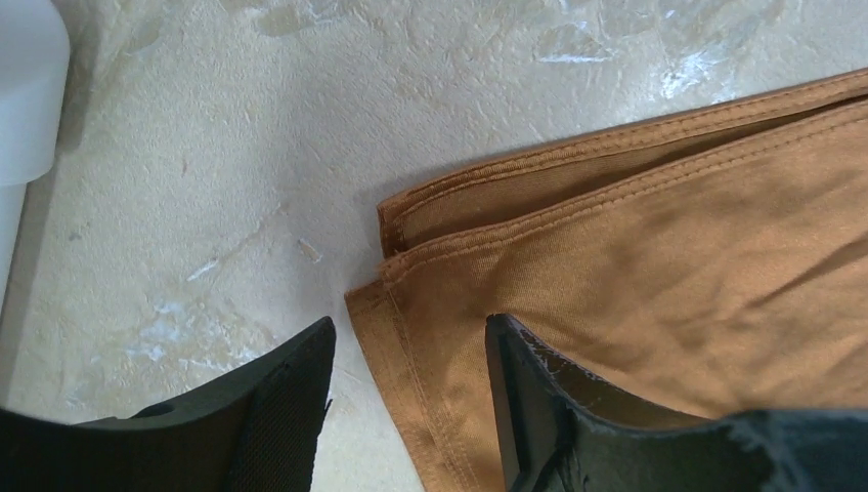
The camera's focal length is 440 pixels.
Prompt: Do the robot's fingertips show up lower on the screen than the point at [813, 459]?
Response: no

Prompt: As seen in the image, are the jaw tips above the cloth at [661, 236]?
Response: no

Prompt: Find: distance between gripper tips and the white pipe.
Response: 12.3 centimeters

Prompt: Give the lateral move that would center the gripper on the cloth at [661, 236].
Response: right by 8.5 centimeters

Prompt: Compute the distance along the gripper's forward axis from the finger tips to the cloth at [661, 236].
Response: 2.5 centimeters

